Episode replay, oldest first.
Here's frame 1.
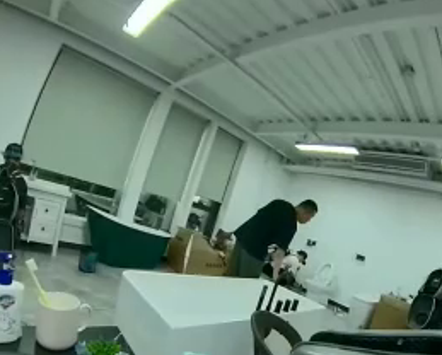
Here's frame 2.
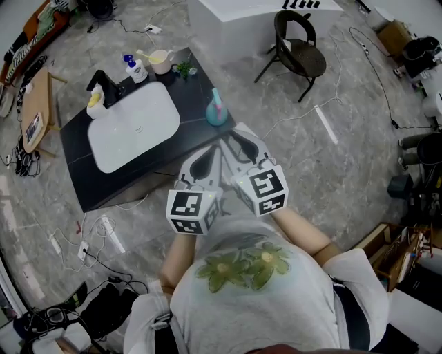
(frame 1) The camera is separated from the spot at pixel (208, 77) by 372 cm.
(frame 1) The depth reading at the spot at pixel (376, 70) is 219 cm.
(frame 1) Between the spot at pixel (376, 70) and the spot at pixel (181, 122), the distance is 298 cm.
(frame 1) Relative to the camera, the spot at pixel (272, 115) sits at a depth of 414 cm.
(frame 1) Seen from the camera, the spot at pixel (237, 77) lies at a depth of 344 cm.
